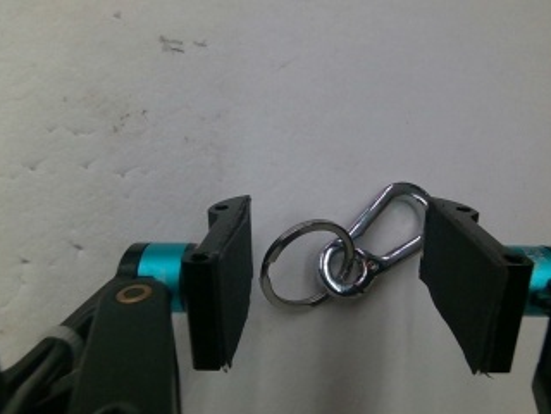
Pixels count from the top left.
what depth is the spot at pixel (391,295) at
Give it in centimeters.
Roughly 12.0cm
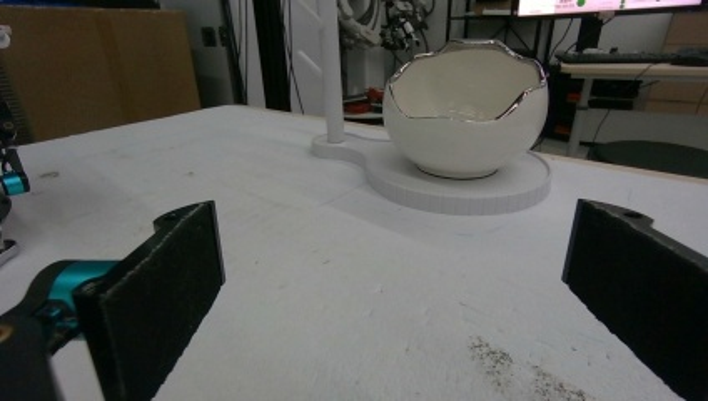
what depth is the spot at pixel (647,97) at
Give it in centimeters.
Roughly 204.8cm
